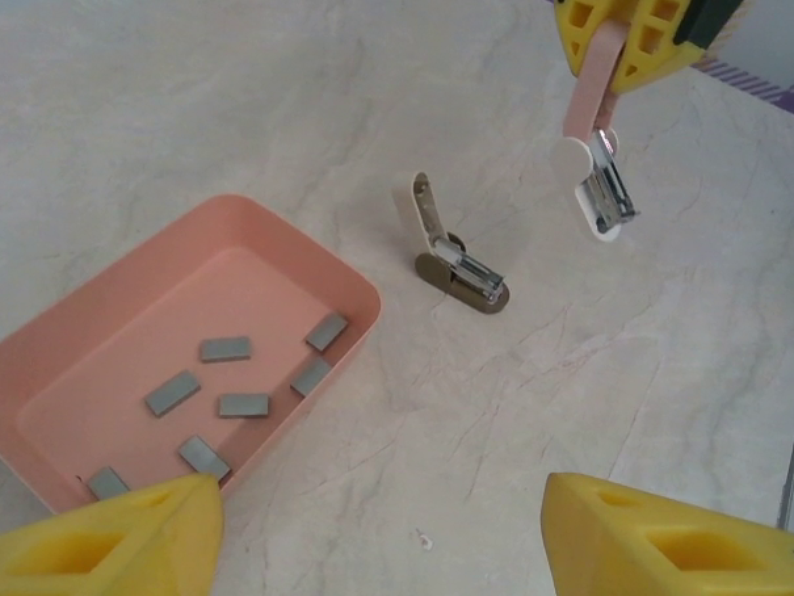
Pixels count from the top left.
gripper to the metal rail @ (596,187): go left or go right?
Right
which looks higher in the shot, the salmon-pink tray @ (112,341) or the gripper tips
The salmon-pink tray @ (112,341)
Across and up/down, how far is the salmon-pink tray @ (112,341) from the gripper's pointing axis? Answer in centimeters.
15.5 centimeters left, then 7.7 centimeters down
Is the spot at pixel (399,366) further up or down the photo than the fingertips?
Up
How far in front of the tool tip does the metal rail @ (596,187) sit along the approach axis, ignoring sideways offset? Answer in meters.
0.210 meters
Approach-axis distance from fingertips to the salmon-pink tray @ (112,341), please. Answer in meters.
0.191 meters
